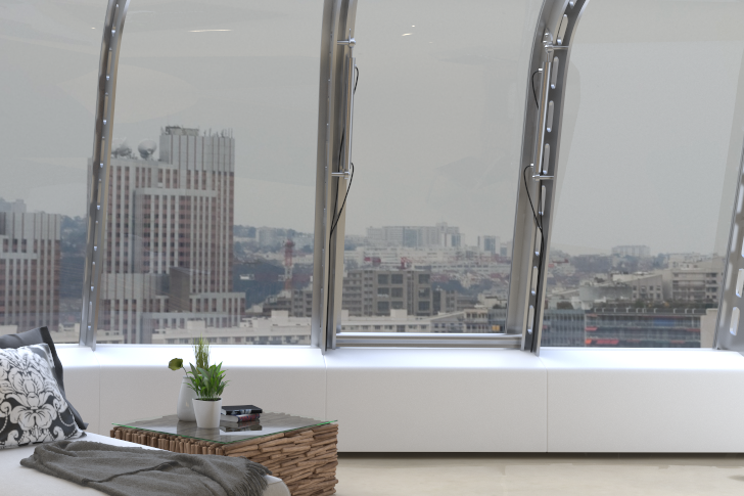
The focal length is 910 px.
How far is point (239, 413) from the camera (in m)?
5.239
